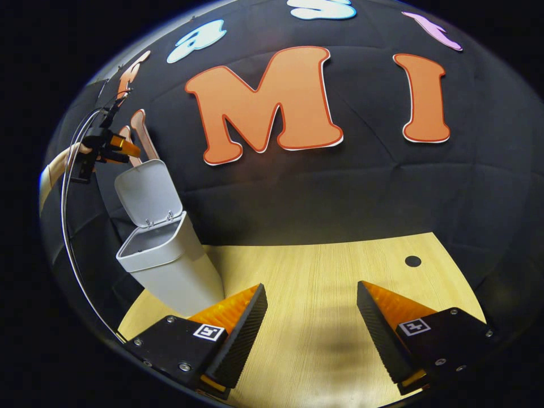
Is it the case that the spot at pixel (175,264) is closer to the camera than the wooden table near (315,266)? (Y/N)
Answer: Y
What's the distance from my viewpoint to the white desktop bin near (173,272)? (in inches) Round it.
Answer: 14 in
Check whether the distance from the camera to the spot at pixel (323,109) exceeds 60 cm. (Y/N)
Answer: N
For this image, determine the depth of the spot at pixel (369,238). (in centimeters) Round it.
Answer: 56 cm
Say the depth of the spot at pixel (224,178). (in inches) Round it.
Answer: 20 in
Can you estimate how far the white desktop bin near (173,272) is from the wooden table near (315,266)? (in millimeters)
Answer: 425 mm
